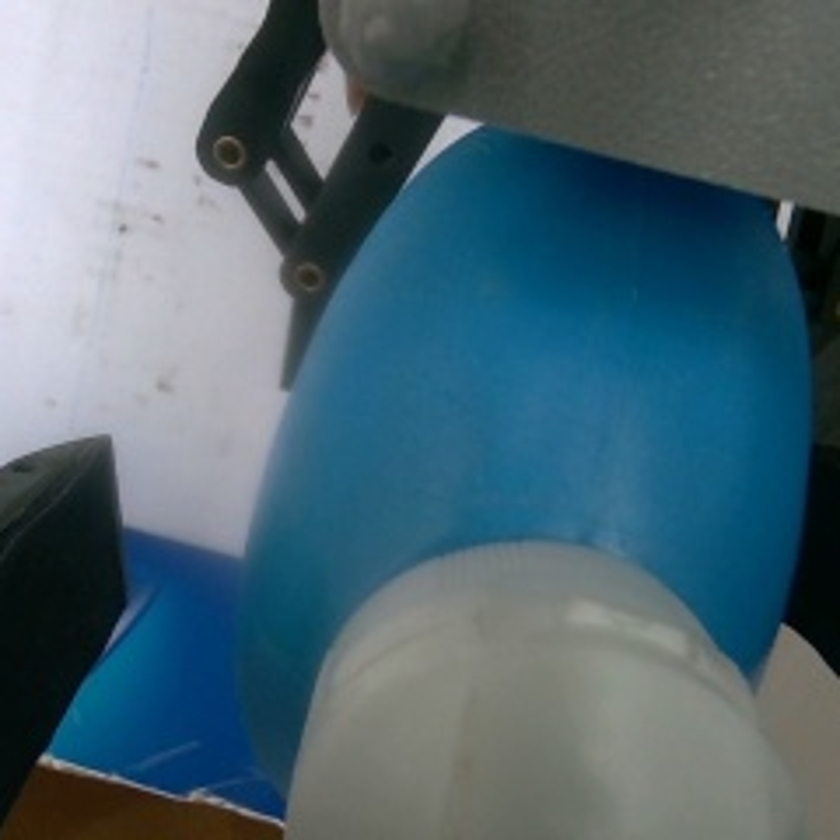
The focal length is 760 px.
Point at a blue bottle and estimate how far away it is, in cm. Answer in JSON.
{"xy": [547, 400], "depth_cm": 7.0}
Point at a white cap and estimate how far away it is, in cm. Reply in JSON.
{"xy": [530, 712], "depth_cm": 5.0}
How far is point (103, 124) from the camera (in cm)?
34.1
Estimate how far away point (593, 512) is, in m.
0.067
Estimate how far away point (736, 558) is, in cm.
7.1
